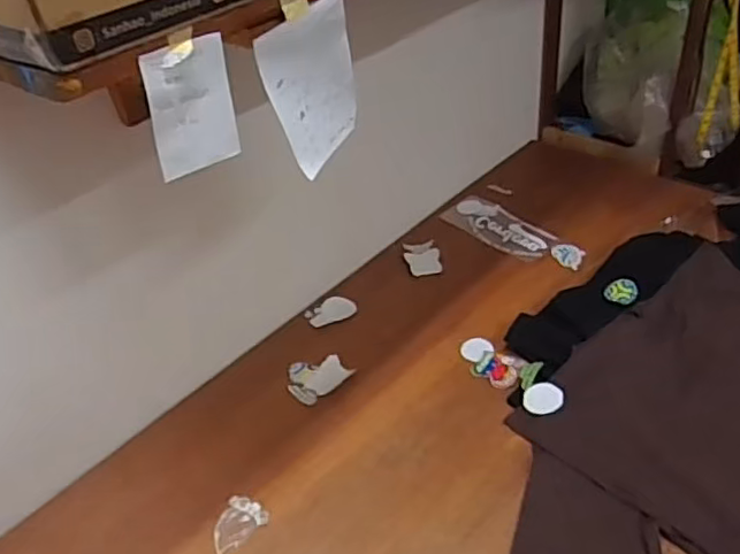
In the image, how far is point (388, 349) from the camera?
1173mm

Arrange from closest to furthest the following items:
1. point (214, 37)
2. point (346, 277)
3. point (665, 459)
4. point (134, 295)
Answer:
1. point (214, 37)
2. point (665, 459)
3. point (134, 295)
4. point (346, 277)

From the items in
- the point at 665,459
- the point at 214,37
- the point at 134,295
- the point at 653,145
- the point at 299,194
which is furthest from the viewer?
the point at 653,145

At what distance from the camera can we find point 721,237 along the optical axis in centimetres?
133.8

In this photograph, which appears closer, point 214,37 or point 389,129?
point 214,37

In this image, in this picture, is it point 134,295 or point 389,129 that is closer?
point 134,295

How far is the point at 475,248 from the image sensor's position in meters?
1.391

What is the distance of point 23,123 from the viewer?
0.919 metres

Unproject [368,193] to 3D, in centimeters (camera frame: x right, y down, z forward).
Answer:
(-0.2, -16.2, 134.4)

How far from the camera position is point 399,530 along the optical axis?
0.906m

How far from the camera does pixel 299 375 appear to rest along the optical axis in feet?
3.738

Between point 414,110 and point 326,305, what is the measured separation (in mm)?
433

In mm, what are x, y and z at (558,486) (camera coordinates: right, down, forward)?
(256, 285, 936)

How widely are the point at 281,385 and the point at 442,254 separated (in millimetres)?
433

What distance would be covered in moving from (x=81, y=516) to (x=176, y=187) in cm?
50.4

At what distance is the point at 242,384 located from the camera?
1159 mm

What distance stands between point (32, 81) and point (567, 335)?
868mm

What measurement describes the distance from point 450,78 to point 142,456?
93.1 centimetres

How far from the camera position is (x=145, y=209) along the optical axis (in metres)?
1.052

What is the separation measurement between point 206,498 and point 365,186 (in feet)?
2.109

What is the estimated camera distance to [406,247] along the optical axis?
1.405 m

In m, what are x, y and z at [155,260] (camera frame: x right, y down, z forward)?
(-0.338, -0.026, 1.087)

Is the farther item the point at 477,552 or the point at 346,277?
the point at 346,277
